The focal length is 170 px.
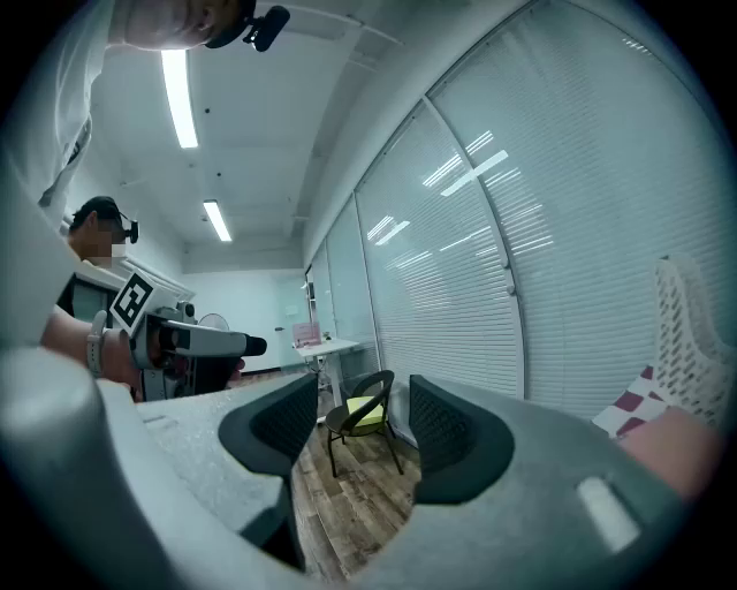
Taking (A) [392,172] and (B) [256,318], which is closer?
(A) [392,172]

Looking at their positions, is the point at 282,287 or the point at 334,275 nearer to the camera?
the point at 334,275

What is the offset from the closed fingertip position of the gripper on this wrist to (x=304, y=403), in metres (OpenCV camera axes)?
(-0.024, 0.004, -0.031)

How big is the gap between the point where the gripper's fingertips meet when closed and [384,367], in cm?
131.1

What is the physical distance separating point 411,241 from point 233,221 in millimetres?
2871

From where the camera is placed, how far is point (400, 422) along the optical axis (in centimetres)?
116.3

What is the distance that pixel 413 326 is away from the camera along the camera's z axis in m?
0.996

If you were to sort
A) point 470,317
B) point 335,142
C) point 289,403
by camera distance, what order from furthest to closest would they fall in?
point 335,142 > point 470,317 > point 289,403

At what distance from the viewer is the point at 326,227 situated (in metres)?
1.907

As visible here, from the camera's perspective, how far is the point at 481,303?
0.658m

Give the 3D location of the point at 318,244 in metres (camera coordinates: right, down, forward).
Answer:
(-0.620, -0.586, 2.177)

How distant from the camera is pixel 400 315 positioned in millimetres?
1085

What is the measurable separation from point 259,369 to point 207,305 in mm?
1507

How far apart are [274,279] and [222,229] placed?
1529 mm

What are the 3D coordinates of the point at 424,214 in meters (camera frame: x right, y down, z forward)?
(0.309, -0.397, 0.852)

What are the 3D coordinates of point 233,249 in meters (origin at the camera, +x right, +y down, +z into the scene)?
(-2.504, -0.761, 2.764)

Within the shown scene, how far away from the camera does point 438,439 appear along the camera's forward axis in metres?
0.060

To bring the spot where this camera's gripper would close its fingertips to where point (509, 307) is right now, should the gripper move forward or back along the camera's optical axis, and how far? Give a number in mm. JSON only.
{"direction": "forward", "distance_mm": 454}

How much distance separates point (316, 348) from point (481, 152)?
1.836 metres

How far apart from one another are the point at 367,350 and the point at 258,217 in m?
2.581

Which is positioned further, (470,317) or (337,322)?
(337,322)

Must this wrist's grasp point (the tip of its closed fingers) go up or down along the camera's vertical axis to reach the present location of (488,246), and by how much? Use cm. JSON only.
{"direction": "up", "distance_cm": 23.1}

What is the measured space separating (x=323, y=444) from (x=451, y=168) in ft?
7.679

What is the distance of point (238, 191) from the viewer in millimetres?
1803

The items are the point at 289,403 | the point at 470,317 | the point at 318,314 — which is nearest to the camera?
the point at 289,403

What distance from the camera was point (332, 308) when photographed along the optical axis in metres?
2.023

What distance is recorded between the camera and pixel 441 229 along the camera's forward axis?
78.4cm
